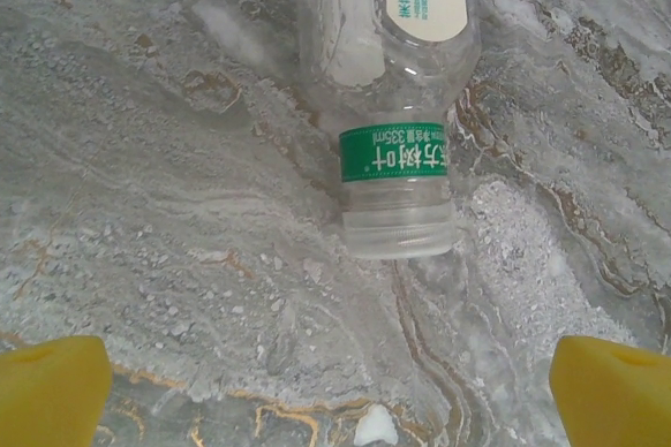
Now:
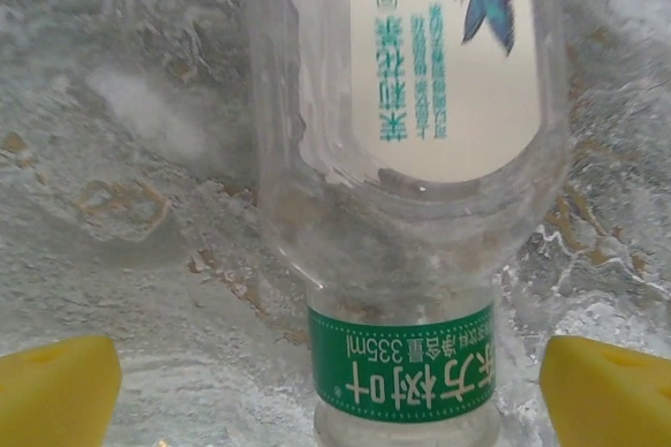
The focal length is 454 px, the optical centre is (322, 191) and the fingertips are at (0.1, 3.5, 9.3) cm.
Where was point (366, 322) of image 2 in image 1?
[383, 123]
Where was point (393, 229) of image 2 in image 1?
[402, 65]
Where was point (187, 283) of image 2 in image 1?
[250, 143]
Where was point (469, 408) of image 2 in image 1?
[436, 173]
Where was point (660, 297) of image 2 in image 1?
[531, 181]
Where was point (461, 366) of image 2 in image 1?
[432, 149]
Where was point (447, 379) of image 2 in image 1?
[426, 153]
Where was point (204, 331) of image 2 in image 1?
[261, 175]
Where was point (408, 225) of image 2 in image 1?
[409, 63]
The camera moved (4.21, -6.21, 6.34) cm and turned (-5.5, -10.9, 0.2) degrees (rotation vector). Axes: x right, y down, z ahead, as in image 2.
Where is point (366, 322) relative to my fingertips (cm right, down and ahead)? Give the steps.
Same point in image 1: (383, 123)
Lens distortion: small
Corrected for the turn = (383, 123) rotated by (5.5, 10.9, -0.2) degrees = (476, 73)
Shift in y = 73 - 322 = -249 px
Pixels from centre = 73 - 191 = -118 px
Depth = (focal length · move down - pixels from centre · move ahead) / shift = (454 · (-6.21) - (-118) · 6.34) / (-249) = (-2819.34 - (-748.12)) / (-249) = -2071.22 / (-249) = 8.3 cm
Right of the camera = (x - centre x) · depth / focal length = (366 - 322) · 8.3 / 454 = 0.8 cm
Down from the camera = (y - centre y) · depth / focal length = (322 - 191) · 8.3 / 454 = 2.4 cm
From the fingertips = (right, down, depth) - fingertips = (0.8, 2.4, 8.3) - (0.1, 3.5, 9.3) = (0.7, -1.1, -1.0) cm
Would closing now pinch that exact spot? maybe
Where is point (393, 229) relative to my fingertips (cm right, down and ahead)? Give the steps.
Same point in image 1: (402, 65)
Lens distortion: small
Corrected for the turn = (402, 65) rotated by (5.5, 10.9, -0.2) degrees = (499, 8)
Shift in y = 8 - 229 = -221 px
Pixels from centre = 8 - 191 = -183 px
Depth = (focal length · move down - pixels from centre · move ahead) / shift = (454 · (-6.21) - (-183) · 6.34) / (-221) = (-2819.34 - (-1160.22)) / (-221) = -1659.12 / (-221) = 7.5 cm
Right of the camera = (x - centre x) · depth / focal length = (393 - 322) · 7.5 / 454 = 1.2 cm
Down from the camera = (y - centre y) · depth / focal length = (229 - 191) · 7.5 / 454 = 0.6 cm
From the fingertips = (right, down, depth) - fingertips = (1.2, 0.6, 7.5) - (0.1, 3.5, 9.3) = (1.1, -2.9, -1.8) cm
Would closing now pinch that exact spot? no
